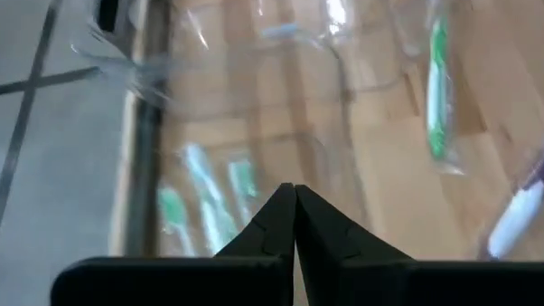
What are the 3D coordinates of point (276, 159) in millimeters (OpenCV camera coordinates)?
(3, 6, 250)

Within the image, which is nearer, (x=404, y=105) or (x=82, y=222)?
(x=404, y=105)

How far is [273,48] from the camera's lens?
0.959 feet

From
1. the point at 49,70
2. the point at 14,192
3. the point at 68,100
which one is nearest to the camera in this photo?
the point at 14,192

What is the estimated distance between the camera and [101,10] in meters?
0.302

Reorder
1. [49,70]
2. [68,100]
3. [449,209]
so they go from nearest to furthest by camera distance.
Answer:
[449,209] → [68,100] → [49,70]

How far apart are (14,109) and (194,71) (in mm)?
1846

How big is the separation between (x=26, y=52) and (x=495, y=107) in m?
2.318

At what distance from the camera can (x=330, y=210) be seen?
0.270 ft

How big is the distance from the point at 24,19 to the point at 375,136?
2491 mm

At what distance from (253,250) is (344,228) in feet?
0.078

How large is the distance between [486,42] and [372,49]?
0.307 feet

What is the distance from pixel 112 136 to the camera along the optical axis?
1.356 metres

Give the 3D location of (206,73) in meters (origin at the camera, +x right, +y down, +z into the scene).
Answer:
(-0.067, -0.081, 0.297)

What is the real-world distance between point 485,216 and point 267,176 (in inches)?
6.36

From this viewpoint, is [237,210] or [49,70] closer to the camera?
[237,210]

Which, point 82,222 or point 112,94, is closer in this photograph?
point 82,222

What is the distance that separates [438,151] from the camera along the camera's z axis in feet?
0.737

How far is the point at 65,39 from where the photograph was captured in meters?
1.687

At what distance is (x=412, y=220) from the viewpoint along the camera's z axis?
8.41 inches

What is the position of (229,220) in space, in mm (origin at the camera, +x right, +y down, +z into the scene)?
(-34, 53, 230)

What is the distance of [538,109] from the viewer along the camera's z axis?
22.4 cm

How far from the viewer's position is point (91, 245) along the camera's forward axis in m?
1.184
